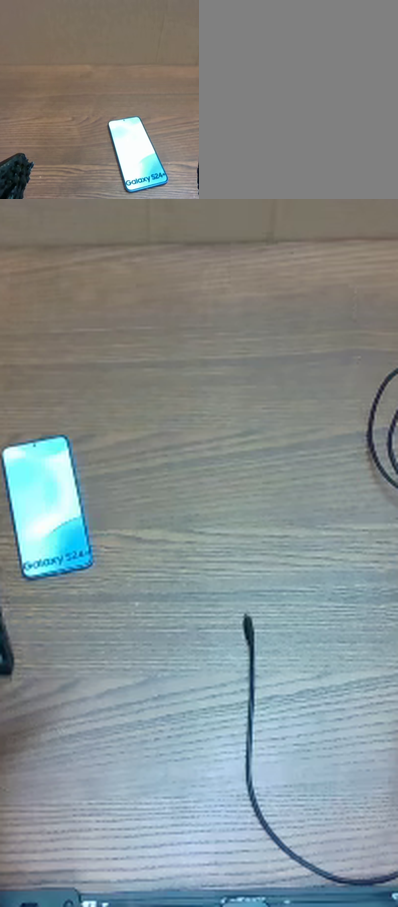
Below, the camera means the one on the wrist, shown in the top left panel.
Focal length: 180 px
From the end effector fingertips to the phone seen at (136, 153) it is 0.257 metres.
